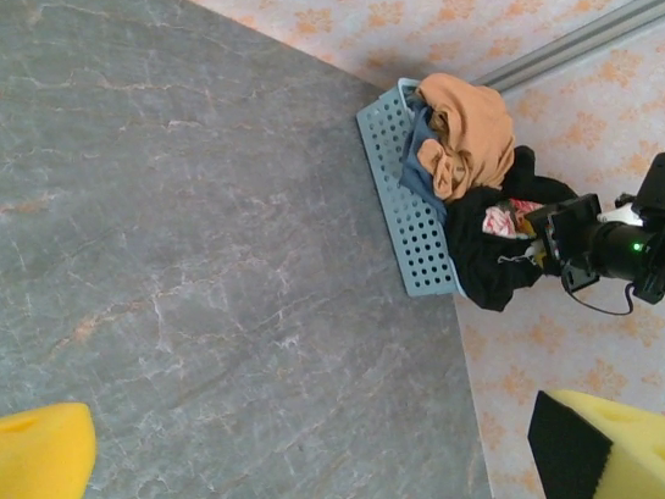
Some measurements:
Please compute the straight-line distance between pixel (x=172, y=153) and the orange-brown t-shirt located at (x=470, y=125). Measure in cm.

roughly 35.9 centimeters

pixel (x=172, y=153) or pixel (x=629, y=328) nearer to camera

pixel (x=172, y=153)

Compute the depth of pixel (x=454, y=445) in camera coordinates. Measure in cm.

roughly 67.0 centimeters

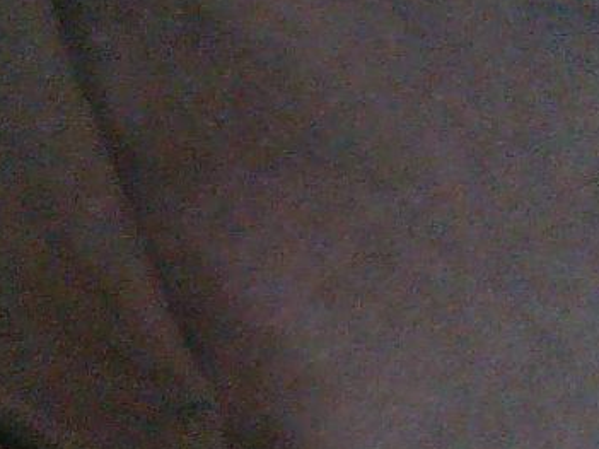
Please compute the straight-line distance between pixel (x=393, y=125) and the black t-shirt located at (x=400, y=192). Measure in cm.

roughly 1.4 centimeters

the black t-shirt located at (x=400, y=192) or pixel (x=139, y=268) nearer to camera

pixel (x=139, y=268)

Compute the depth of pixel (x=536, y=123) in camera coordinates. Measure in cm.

roughly 15.7 centimeters

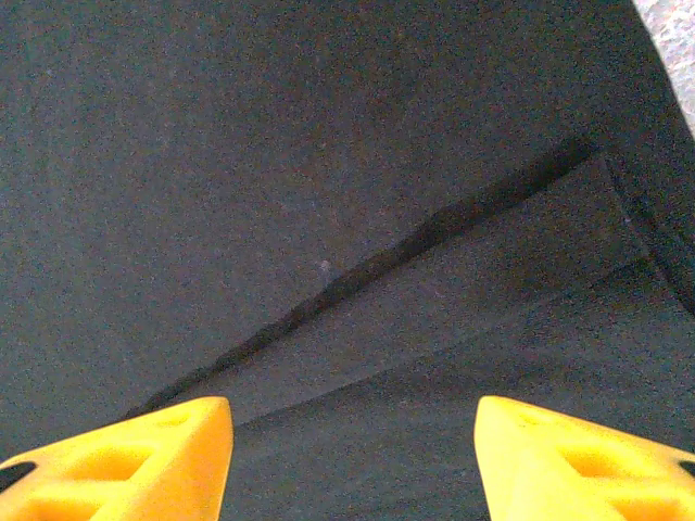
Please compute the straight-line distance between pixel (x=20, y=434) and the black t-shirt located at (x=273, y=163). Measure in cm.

roughly 28.3 centimeters

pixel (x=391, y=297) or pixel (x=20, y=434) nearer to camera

pixel (x=391, y=297)

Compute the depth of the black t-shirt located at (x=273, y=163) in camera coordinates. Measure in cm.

roughly 14.4 centimeters

